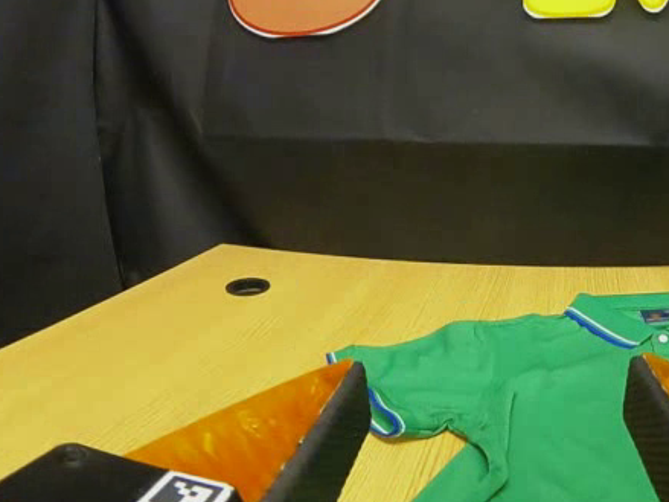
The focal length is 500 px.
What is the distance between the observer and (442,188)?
0.568 metres

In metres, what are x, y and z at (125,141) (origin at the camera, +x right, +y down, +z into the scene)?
(-0.356, -0.174, 0.741)

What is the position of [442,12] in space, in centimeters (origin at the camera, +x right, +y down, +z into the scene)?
(11.1, -31.0, 49.3)

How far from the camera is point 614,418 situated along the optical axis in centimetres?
27.2

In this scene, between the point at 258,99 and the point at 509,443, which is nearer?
the point at 509,443

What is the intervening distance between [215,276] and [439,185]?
12.43 inches

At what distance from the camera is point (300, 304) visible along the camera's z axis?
533 mm

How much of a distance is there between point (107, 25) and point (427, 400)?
74.7 centimetres

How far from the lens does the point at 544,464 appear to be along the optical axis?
25.1 centimetres

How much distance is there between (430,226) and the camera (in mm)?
597

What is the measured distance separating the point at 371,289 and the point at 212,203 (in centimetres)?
31.7

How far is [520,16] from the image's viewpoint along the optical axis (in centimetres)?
45.5

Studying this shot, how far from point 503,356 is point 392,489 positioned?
177mm

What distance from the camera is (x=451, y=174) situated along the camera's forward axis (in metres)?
0.556

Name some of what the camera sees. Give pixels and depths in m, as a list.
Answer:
- light wooden desk (182, 345): 0.451 m

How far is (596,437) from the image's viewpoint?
0.859 feet
